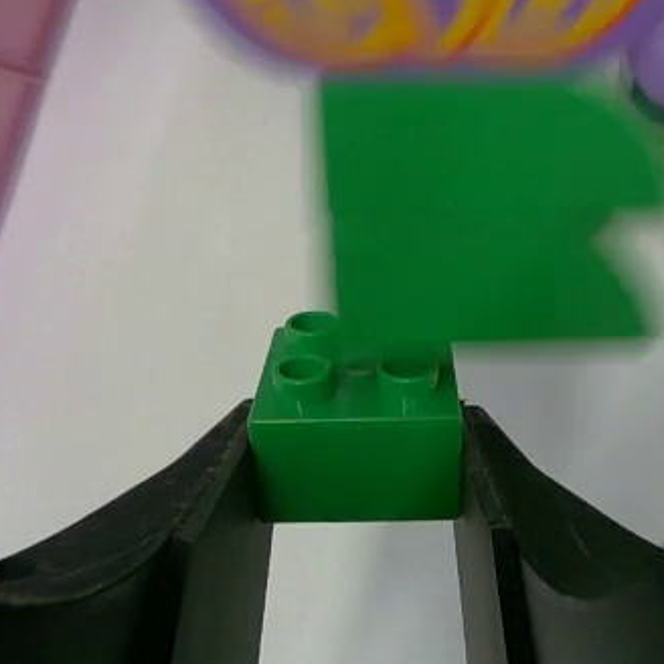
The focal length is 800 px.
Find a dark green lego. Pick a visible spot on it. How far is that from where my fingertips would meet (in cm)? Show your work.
Where the fingertips would meet: pixel (364, 419), depth ≈ 14.9 cm
Dark green lego: pixel (355, 436), depth ≈ 11.8 cm
Forward = object depth - fingertip depth = 11.8 - 14.9 = -3.1 cm
Right of the fingertips ≈ 0.0 cm
Down from the fingertips ≈ -0.1 cm
Total distance = √(forward² + right² + down²) = √((-3.1)² + 0.0² + (-0.1)²) = 3.1 cm
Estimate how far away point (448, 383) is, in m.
0.13
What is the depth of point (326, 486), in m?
0.12
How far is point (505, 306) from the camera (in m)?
0.11
